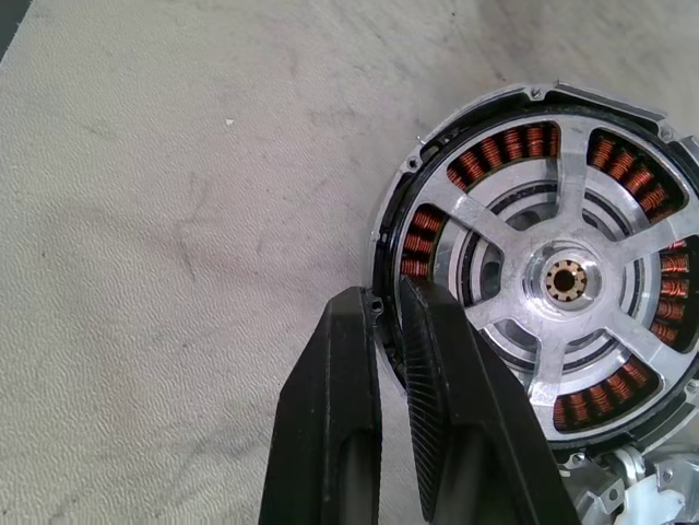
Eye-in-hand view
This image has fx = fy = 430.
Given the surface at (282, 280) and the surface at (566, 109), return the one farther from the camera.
surface at (282, 280)
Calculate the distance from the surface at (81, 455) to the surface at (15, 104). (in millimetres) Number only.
101
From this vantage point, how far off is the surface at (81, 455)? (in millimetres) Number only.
113
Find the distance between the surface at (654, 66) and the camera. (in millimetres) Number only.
176
